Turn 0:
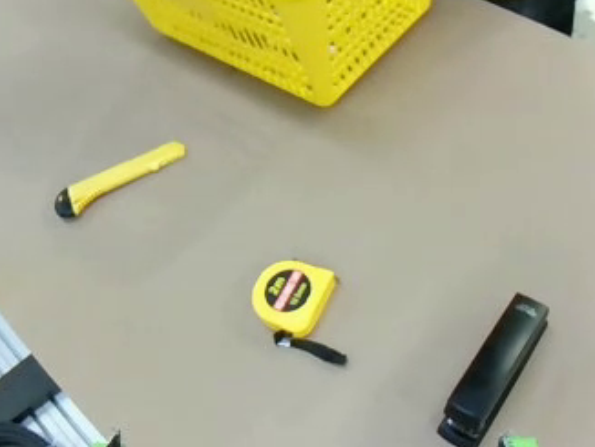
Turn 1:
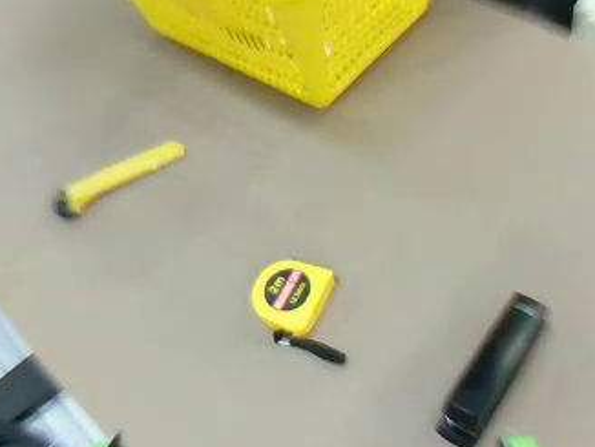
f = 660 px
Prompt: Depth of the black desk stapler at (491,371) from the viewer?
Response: ~44.4cm

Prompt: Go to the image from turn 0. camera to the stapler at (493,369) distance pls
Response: ~44.4cm

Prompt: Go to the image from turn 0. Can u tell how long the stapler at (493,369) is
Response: ~12.1cm

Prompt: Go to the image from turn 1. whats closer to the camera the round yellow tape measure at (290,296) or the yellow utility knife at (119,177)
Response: The round yellow tape measure

